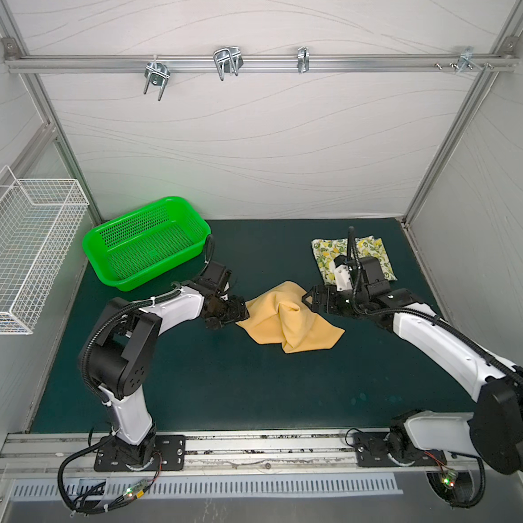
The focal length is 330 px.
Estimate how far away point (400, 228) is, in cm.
124.4
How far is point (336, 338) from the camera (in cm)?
92.3
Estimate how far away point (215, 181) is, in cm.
112.7
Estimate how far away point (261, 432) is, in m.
0.788
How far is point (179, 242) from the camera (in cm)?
116.6
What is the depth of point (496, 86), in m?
0.866
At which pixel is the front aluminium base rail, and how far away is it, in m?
(240, 456), 0.755 m
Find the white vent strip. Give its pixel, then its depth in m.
(373, 484), 0.717 m
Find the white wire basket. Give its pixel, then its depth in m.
(19, 235), 0.765 m
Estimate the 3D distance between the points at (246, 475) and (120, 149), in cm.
96.3
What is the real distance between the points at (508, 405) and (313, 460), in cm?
46.6
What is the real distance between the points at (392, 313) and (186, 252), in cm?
62.3
